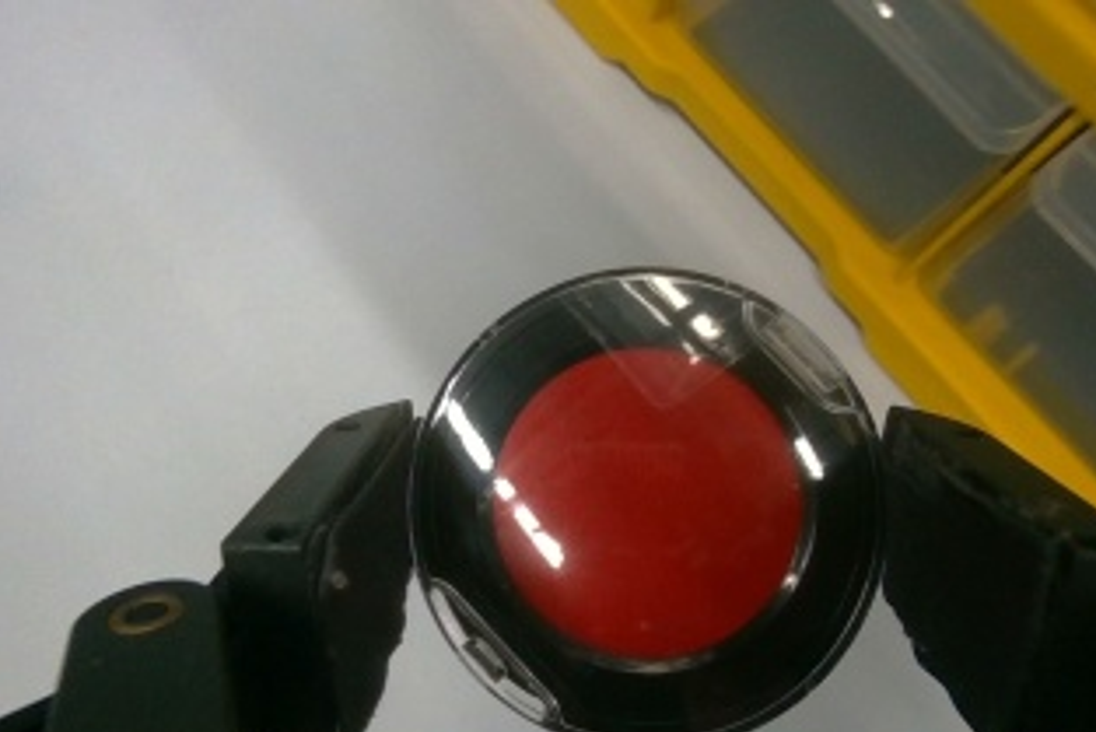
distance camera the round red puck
About 85 mm
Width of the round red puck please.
About 35 mm
